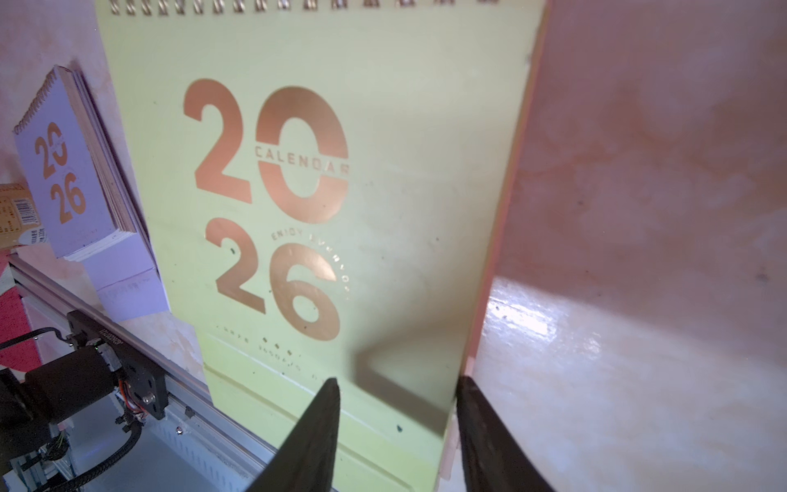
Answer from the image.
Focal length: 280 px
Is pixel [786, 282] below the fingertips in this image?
No.
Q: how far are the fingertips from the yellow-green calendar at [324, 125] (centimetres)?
Roughly 8.4 centimetres.
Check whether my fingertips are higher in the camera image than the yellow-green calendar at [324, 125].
No.
